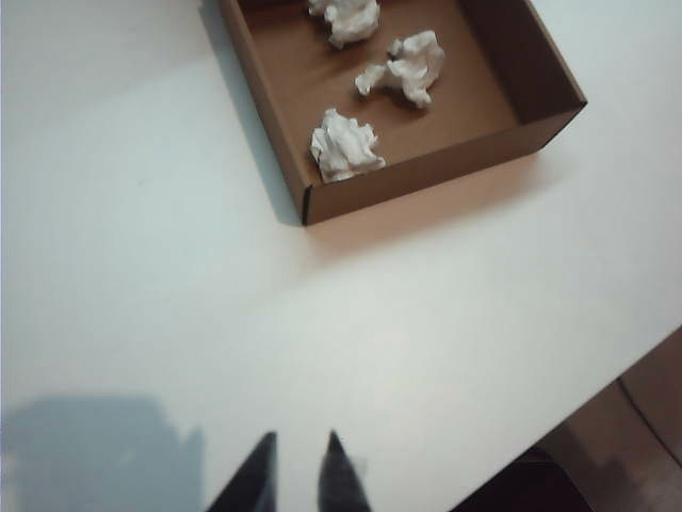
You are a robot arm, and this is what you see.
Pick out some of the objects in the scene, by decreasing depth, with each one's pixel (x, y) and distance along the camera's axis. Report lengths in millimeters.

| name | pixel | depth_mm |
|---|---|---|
| brown cardboard box | [504, 90] | 395 |
| crumpled white paper | [418, 60] | 360 |
| crumpled white paper | [341, 148] | 330 |

